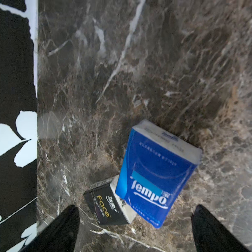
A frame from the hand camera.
The longest visible dimension of the blue pack at (x=157, y=174) is 7.6 cm.
In the comparison between the black pack at (x=106, y=203) and the blue pack at (x=157, y=174), the closer to the camera is the blue pack.
Edge to edge, the blue pack at (x=157, y=174) spans 5.0 cm.
distance from the black pack at (x=106, y=203) to the blue pack at (x=157, y=174) is roughly 9.2 cm
